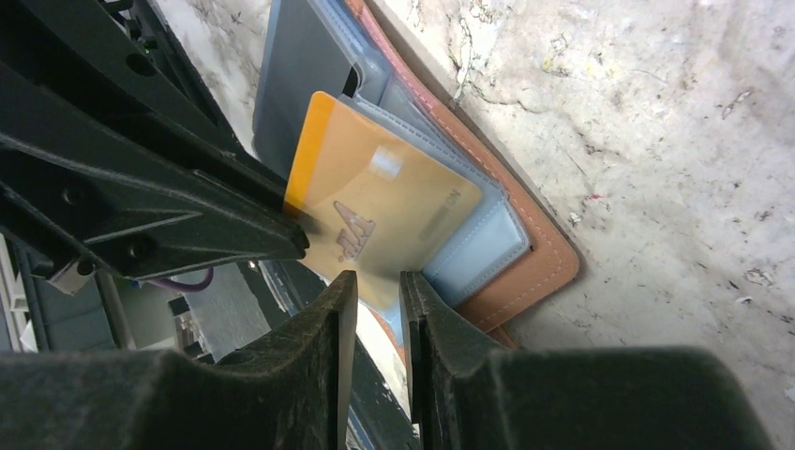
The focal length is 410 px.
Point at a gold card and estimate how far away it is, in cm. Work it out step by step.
Position in the image: (379, 203)
Edges: (294, 165), (434, 252)
Apparent size = sqrt((434 - 294)^2 + (252 - 165)^2) = 165 px
True size ≈ 5.4 cm
Distance = focal length * true size / apparent size = 410 * 5.4 / 165 = 13.4 cm
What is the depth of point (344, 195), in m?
0.13
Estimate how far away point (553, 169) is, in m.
0.10
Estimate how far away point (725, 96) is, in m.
0.07
